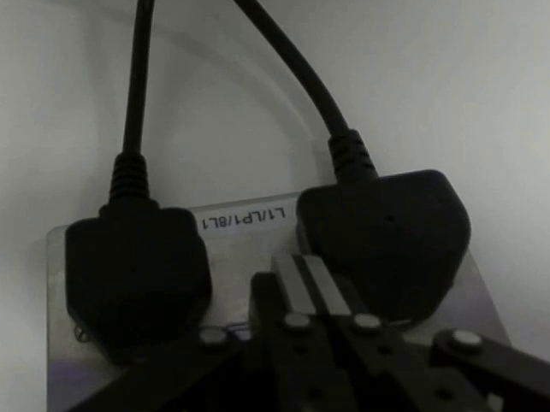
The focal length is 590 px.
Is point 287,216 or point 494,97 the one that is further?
point 494,97

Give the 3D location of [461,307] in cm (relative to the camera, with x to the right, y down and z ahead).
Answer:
(6.0, 3.3, 20.3)

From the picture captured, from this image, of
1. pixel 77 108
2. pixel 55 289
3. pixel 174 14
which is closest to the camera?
pixel 55 289

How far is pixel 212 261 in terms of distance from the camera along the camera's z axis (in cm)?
20.6

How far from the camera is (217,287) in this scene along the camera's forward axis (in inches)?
7.89

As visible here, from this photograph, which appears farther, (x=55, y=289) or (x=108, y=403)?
(x=55, y=289)

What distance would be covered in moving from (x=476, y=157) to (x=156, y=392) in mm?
175

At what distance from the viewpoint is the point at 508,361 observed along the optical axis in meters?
0.119

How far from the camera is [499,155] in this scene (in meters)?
0.239

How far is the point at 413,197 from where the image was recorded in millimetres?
194

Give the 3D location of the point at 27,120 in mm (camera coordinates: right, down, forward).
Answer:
(-106, -37, 240)

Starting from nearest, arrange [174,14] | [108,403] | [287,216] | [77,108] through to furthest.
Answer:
[108,403], [287,216], [77,108], [174,14]

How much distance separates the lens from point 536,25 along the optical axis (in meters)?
0.279

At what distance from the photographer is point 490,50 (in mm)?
270

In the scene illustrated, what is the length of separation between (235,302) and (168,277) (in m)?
0.031

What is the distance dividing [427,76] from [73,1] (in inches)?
6.69

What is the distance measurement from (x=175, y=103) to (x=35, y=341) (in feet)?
0.375

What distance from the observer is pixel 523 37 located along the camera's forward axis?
274 millimetres

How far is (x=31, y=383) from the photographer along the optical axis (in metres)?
0.180

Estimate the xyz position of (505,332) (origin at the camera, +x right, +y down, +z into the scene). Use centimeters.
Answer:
(7.2, 4.1, 19.9)

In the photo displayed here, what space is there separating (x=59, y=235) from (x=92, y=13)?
0.126 metres

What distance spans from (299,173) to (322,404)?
144mm

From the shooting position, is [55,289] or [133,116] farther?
[133,116]
